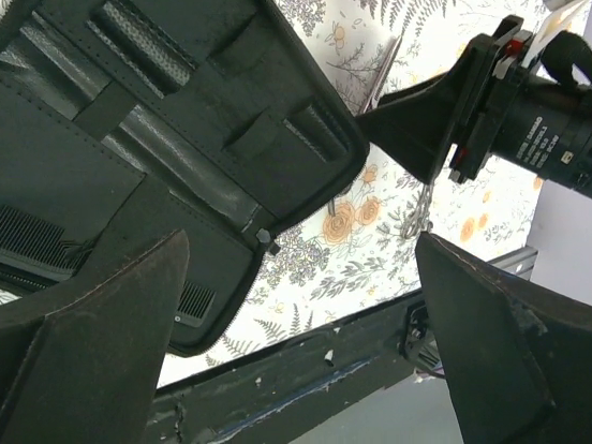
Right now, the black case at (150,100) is 14 centimeters from the gripper tips.
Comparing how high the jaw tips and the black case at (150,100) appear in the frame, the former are lower.
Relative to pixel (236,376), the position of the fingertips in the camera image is higher.
